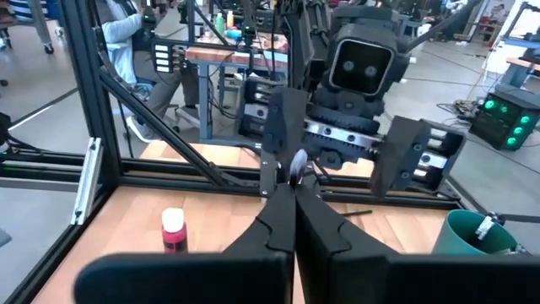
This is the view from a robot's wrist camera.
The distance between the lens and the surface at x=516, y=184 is 233 cm.
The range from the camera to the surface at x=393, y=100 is 377 cm.
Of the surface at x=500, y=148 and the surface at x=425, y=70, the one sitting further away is the surface at x=425, y=70.
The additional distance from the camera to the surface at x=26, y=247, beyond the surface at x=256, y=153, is 63 cm.
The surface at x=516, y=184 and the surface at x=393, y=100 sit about 180 cm from each other.
